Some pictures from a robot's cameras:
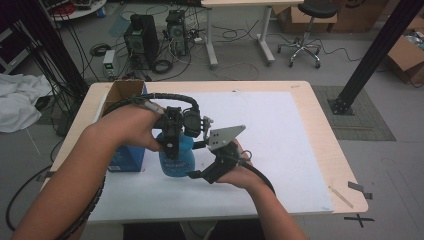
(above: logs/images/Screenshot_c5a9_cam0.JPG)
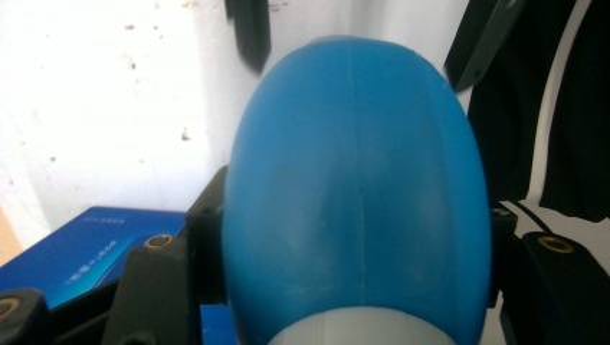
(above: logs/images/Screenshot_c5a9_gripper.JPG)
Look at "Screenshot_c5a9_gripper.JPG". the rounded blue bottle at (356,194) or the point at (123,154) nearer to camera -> rounded blue bottle at (356,194)
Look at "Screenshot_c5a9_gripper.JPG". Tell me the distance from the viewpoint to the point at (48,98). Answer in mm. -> 298
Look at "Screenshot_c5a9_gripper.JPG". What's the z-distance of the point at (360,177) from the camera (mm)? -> 64
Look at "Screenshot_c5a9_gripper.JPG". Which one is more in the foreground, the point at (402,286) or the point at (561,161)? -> point at (402,286)
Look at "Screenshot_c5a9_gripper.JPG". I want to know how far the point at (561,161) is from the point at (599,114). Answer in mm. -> 62
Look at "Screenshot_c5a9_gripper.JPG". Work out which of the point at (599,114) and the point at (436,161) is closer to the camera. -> point at (436,161)
